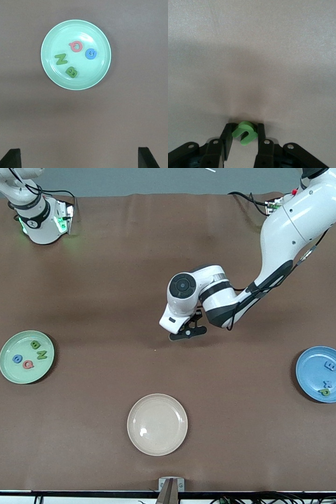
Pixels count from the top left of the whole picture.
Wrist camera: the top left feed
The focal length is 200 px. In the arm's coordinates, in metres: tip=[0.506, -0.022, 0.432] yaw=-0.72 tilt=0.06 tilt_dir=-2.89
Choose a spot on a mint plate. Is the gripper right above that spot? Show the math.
Mint plate: at (91, 76)
Spot straight below the gripper: (92, 75)
Gap right in the picture ≈ -0.002 m
Gap up in the picture ≈ -0.004 m
Picture right, in the arm's axes = (cos(yaw), sin(yaw)) = (cos(-0.72), sin(-0.72)) = (0.752, -0.659)
Picture up, in the arm's axes = (-sin(yaw), cos(yaw)) = (0.659, 0.752)
Move = gap right × picture right + gap up × picture up = -0.002 × (0.752, -0.659) + (-0.004) × (0.659, 0.752) = (-0.004, -0.002) m
Target = tip + move = (0.506, -0.022) + (-0.004, -0.002) = (0.502, -0.024) m
Distance to move = √((-0.004)² + (-0.002)²) = 0.004 m
Lined up (within 0.02 m)? 0.004 < 0.02, so yes
